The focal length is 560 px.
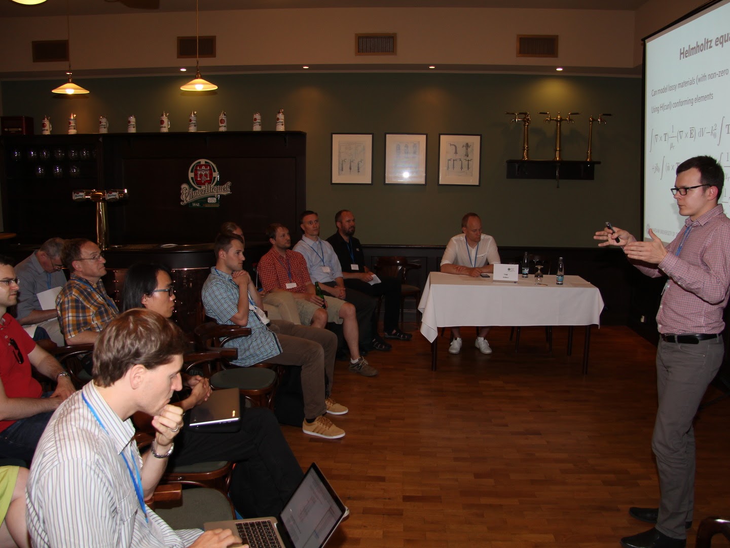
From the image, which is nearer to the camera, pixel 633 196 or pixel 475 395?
pixel 475 395

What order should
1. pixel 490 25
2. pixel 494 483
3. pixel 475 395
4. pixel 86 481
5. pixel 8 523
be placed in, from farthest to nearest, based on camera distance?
pixel 490 25
pixel 475 395
pixel 494 483
pixel 8 523
pixel 86 481

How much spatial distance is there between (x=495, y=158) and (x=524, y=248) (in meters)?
1.20

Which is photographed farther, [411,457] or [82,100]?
[82,100]

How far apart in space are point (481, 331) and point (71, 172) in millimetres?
5697

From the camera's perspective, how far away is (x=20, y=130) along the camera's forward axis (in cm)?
747

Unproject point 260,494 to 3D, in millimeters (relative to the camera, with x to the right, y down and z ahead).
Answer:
(-468, 993, 2545)

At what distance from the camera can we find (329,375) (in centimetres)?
411

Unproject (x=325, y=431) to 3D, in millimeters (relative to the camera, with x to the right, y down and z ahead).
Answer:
(-260, 1029, 3701)

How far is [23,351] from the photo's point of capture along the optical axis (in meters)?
2.75

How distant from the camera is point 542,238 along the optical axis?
7128 millimetres

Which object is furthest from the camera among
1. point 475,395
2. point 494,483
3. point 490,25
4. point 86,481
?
point 490,25

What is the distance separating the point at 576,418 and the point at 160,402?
3323mm

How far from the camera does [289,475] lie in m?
2.55

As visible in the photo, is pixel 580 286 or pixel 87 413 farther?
pixel 580 286

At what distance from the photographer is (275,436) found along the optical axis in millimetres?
2589

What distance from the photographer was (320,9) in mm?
6596

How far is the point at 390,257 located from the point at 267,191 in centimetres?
186

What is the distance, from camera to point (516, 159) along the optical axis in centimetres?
700

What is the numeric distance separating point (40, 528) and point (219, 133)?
6399 mm

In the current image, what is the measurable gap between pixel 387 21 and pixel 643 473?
547 centimetres

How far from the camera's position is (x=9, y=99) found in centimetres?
771

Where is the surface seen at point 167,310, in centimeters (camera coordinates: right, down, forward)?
(-98, 18, 280)
